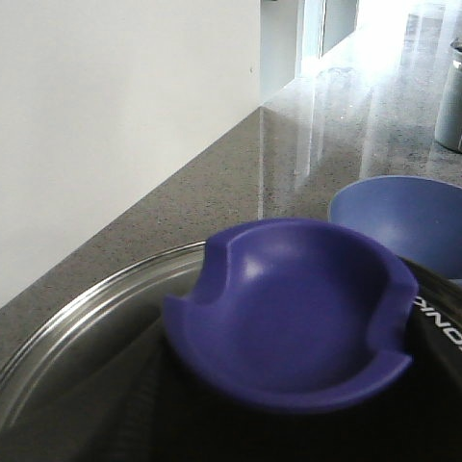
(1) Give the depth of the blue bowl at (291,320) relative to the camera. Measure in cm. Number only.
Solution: 11.4
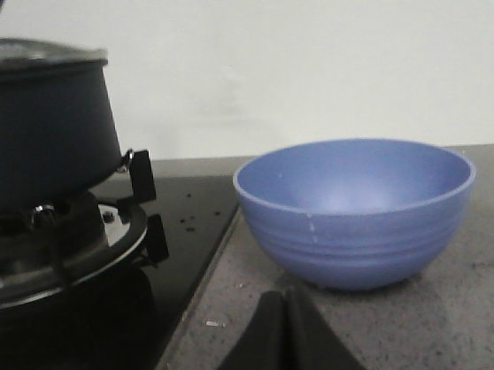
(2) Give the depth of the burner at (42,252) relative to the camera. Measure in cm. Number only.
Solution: 30.3
